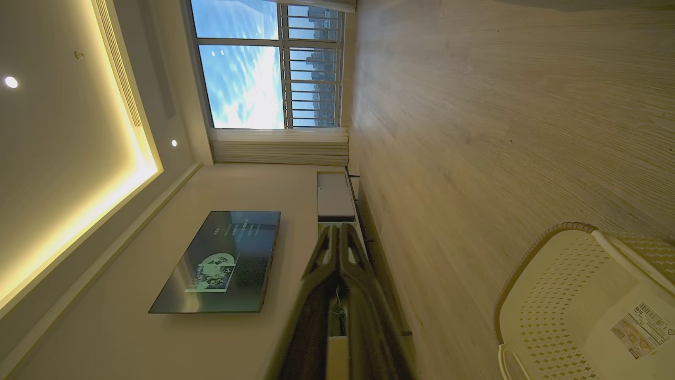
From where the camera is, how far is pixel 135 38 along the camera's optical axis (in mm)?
3034

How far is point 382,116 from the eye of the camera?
2.087 m

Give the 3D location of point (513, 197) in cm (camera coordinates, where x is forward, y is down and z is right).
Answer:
(68.2, 1.6, 46.1)

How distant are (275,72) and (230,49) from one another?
2.381 feet

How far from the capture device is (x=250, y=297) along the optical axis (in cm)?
183.8

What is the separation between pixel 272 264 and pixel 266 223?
0.496m

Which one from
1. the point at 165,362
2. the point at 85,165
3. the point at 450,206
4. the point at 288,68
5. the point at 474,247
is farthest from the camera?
the point at 288,68

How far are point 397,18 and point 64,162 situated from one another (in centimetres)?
314.8

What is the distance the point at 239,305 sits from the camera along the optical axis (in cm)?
178.8

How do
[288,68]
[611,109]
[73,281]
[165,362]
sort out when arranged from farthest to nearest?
[288,68] → [73,281] → [165,362] → [611,109]

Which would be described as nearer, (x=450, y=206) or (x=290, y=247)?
(x=450, y=206)

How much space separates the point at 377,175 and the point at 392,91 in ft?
2.360

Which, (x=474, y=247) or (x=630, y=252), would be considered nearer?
(x=630, y=252)

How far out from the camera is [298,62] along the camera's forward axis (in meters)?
3.933

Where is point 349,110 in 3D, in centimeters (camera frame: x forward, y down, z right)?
(396.9, -121.9, 20.3)

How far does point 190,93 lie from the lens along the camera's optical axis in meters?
3.711

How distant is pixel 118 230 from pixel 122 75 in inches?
69.41

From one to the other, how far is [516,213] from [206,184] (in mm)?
3652

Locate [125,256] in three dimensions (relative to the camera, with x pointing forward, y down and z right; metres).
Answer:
(2.394, 0.599, -1.945)

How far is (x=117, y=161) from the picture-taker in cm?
298.9

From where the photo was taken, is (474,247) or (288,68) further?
(288,68)

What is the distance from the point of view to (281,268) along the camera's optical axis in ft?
7.107

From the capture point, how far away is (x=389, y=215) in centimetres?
187.8
